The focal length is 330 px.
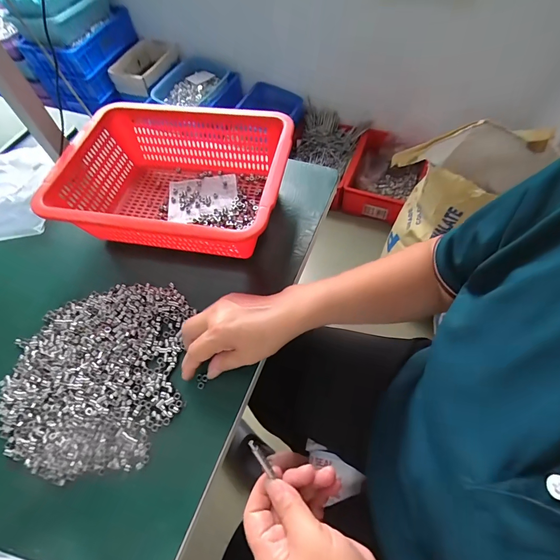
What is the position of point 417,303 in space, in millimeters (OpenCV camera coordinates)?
(164, 28, 396)

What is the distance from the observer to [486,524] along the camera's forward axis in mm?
194

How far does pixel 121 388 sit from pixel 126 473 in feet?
0.283

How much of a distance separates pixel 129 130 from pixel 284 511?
567 millimetres

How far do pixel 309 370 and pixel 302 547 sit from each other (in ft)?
1.200

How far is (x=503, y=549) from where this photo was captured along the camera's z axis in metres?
0.181

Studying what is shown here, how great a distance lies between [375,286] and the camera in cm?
38.0

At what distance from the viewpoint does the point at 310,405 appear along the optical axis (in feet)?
1.973

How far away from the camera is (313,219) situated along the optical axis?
1.600 feet

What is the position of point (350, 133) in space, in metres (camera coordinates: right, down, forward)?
(0.343, -0.709, 1.601)

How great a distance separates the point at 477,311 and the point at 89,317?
438mm

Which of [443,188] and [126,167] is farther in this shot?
[443,188]

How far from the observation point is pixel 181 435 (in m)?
0.358

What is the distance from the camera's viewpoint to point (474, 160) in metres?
0.858

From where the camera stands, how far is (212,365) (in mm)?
372

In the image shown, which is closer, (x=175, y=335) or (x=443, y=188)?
(x=175, y=335)

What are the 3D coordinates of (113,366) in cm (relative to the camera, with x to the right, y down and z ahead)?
(-19.7, 10.2, 39.0)

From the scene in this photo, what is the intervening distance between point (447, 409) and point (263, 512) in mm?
178

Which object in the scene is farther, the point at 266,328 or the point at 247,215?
the point at 247,215

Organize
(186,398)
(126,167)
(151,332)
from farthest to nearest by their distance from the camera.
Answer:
(126,167) → (151,332) → (186,398)

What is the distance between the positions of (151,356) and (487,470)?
344mm

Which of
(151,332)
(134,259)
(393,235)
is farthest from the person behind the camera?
(393,235)

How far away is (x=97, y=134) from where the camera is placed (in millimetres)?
495
